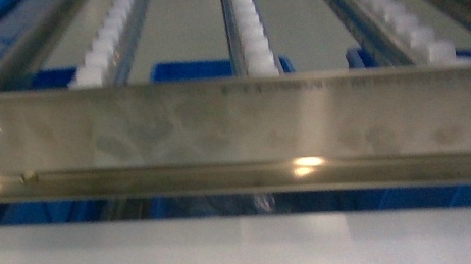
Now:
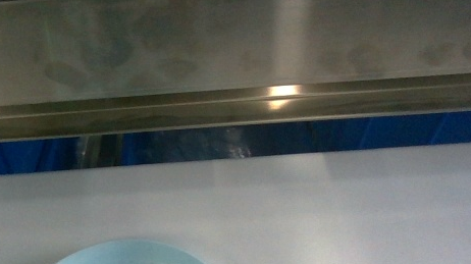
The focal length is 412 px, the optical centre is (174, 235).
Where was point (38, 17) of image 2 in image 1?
[94, 102]
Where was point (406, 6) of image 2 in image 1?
[417, 97]
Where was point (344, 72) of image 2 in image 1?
[362, 149]
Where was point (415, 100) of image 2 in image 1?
[430, 173]
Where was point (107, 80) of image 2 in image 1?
[149, 151]
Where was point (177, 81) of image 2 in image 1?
[211, 153]
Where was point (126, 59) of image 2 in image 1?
[167, 135]
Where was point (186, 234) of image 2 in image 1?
out of view
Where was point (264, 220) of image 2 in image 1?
out of view
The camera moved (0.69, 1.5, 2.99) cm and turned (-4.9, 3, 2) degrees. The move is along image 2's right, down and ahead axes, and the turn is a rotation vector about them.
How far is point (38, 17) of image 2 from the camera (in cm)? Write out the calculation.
Match in image 1: (94, 102)
Lens distortion: small
With the camera's turn undone = (94, 102) rotated by (4.9, -3, -2) degrees = (63, 63)
Parallax in y = 63 - 17 = 46 px
Pixels from centre = 63 - 235 = -172 px
Depth = (focal length * move down - pixels from centre * move ahead) / parallax = (412 * 1.5 - (-172) * 2.99) / 46 = (618 - (-514.28)) / 46 = 1132.28 / 46 = 24.6 cm
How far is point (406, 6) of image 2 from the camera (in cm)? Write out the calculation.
Match in image 1: (417, 97)
Lens distortion: small
With the camera's turn undone = (417, 97) rotated by (4.9, -3, -2) degrees = (391, 53)
Parallax in y = 53 - 6 = 47 px
Pixels from centre = 53 - 235 = -182 px
Depth = (focal length * move down - pixels from centre * move ahead) / parallax = (412 * 1.5 - (-182) * 2.99) / 47 = (618 - (-544.18)) / 47 = 1162.18 / 47 = 24.7 cm
